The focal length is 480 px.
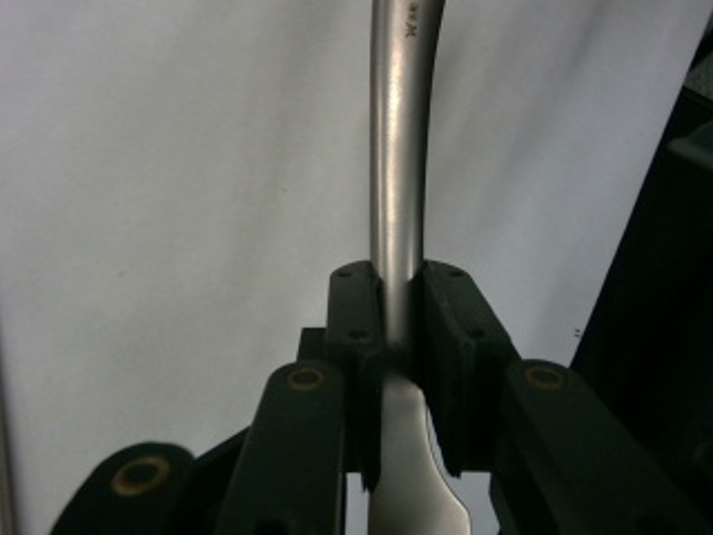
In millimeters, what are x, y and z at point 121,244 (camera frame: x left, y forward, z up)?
(69, 142, 7)

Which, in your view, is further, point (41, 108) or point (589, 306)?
point (589, 306)

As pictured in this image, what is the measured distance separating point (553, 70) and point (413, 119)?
0.361 ft

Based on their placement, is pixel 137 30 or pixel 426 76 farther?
pixel 137 30

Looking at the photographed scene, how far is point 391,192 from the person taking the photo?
90 mm

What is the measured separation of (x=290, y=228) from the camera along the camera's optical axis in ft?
0.495

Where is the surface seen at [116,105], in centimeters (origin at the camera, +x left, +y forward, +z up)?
(7.2, 14.4, 4.9)

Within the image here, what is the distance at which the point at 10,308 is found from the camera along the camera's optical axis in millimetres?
135

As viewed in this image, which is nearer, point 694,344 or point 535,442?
point 535,442

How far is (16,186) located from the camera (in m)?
0.138

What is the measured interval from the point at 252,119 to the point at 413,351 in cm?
9.8

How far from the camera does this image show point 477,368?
0.225ft

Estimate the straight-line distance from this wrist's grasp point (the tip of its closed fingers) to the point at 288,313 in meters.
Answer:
0.048

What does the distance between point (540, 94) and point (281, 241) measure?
0.345 ft

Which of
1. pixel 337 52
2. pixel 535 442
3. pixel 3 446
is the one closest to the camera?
pixel 535 442

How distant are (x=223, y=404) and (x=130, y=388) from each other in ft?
0.089

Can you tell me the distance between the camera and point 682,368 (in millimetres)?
225

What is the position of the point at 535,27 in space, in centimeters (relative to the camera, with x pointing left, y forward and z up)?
(-6.4, 17.2, 8.6)

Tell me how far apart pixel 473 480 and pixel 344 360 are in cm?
10.4

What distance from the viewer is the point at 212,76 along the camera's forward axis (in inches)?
5.92

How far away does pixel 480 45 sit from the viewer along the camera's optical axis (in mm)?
168

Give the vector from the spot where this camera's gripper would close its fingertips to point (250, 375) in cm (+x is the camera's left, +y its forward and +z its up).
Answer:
(4.2, 3.3, -2.6)

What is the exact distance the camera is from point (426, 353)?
0.088 meters

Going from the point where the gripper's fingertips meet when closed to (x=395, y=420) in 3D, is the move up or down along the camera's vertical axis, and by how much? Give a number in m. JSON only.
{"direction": "down", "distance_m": 0.022}

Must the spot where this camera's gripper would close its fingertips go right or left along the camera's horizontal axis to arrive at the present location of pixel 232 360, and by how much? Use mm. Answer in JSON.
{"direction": "left", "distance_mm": 47}

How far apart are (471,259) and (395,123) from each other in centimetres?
8.0

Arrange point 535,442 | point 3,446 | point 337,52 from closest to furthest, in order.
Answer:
1. point 535,442
2. point 3,446
3. point 337,52
